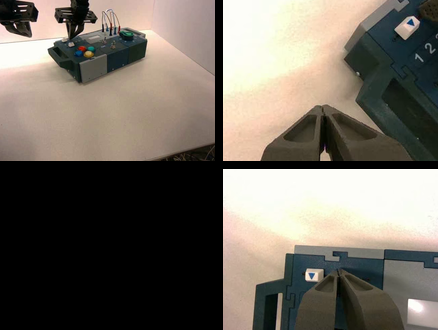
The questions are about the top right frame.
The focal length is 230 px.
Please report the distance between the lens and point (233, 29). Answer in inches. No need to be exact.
11 inches

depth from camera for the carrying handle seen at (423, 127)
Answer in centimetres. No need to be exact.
23 centimetres

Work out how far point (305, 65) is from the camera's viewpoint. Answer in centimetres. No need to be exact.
29 centimetres

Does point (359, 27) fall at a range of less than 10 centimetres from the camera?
no

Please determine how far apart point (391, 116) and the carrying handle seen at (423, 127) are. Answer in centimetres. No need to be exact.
5 centimetres

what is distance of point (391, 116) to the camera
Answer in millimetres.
208 millimetres

